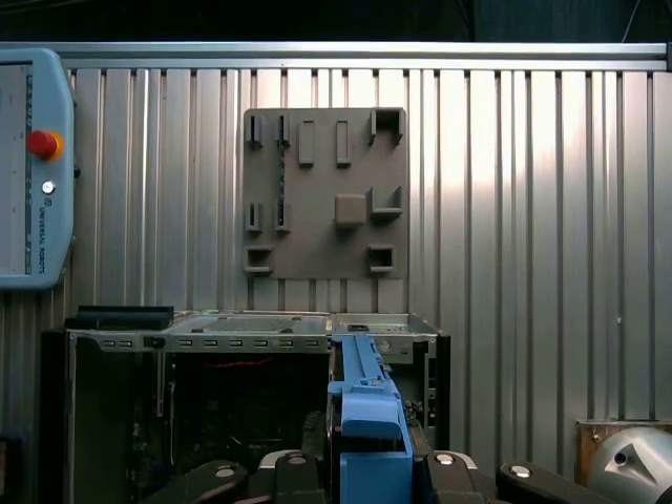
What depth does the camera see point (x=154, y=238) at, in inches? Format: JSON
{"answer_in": 21.0}

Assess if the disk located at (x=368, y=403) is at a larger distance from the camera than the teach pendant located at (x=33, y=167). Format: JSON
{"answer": false}

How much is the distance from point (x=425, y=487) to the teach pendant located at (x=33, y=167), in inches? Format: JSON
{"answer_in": 22.5}

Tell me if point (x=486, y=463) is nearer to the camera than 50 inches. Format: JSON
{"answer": true}

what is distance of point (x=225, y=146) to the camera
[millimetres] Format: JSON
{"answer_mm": 536}

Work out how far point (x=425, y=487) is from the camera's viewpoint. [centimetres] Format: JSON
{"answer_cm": 10.7}

